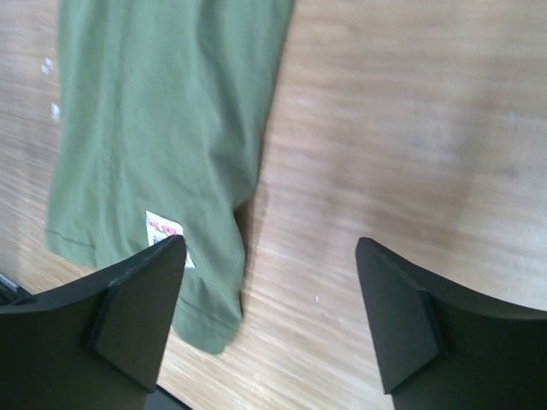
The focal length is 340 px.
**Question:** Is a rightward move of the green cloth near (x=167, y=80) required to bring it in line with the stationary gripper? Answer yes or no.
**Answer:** yes

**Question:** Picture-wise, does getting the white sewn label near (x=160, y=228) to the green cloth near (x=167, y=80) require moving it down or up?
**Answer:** up

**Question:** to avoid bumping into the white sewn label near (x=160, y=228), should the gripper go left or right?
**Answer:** right

